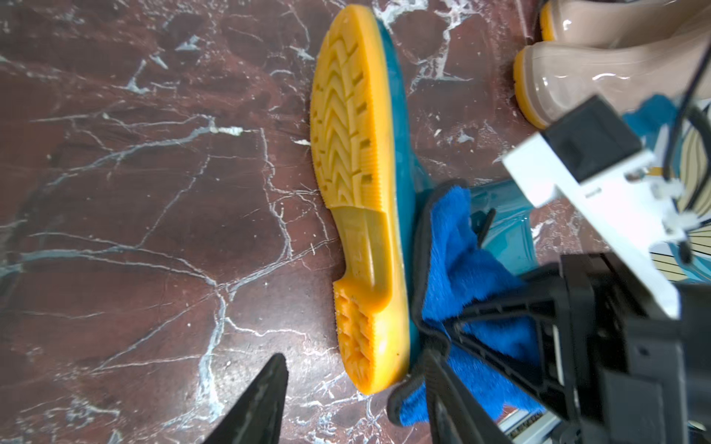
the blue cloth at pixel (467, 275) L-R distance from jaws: right: 2.8 inches
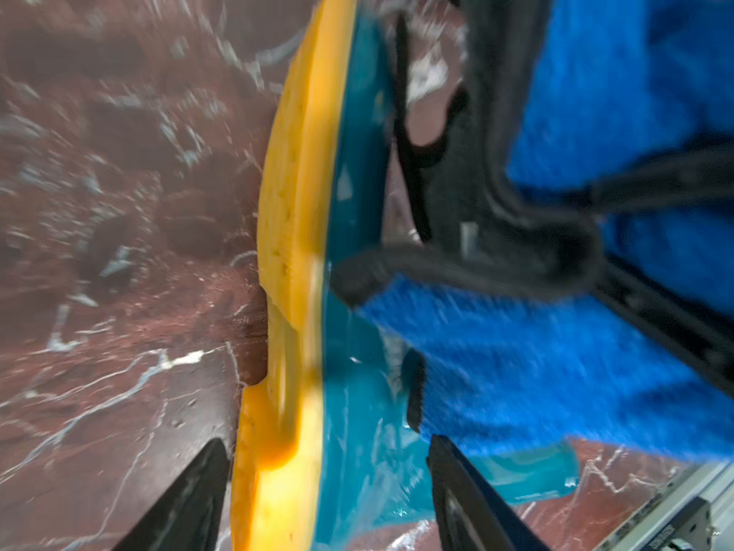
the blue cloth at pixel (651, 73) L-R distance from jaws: right: 2.2 inches
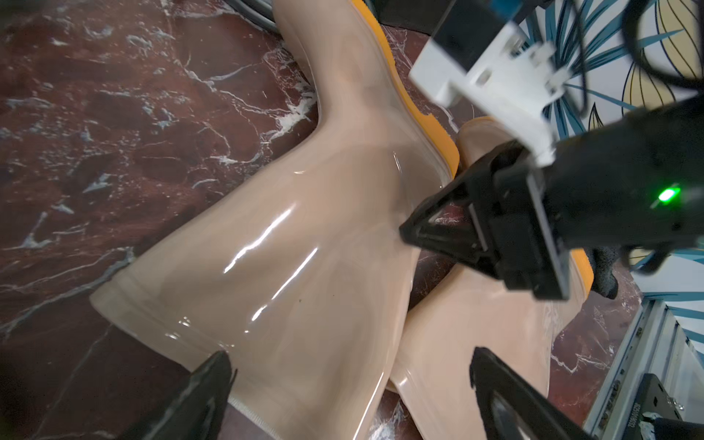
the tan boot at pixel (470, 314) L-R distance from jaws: right: 4.2 inches
